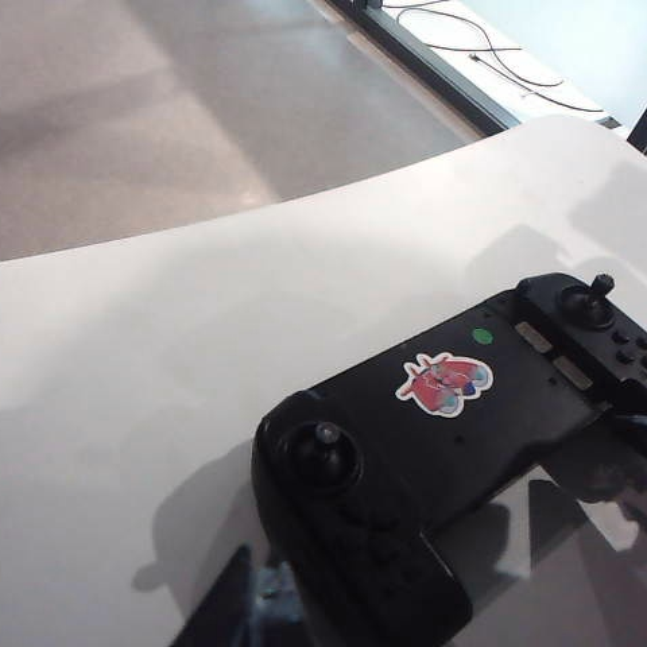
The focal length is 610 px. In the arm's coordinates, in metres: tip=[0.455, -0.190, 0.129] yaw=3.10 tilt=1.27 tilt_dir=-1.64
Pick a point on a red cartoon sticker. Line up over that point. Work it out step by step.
Red cartoon sticker: pixel (445, 384)
Spot straight below the gripper: below the image
Error right in the image ≈ 0.081 m
Error up in the image ≈ 0.139 m
Image right, in the arm's axes = (cos(yaw), sin(yaw)) = (cos(3.10), sin(3.10)) = (-0.999, 0.042)
Image up, in the arm's axes = (-sin(yaw), cos(yaw)) = (-0.042, -0.999)
Move = error right · image right + error up · image up = 0.081 · (-0.999, 0.042) + 0.139 · (-0.042, -0.999) = (-0.087, -0.135) m
New position = tip + move = (0.455, -0.190) + (-0.087, -0.135) = (0.368, -0.325) m
Length of the move = √((-0.087)² + (-0.135)²) = 0.161 m
Lined up before the move (within 0.02 m)? 0.161 ≥ 0.02, so no
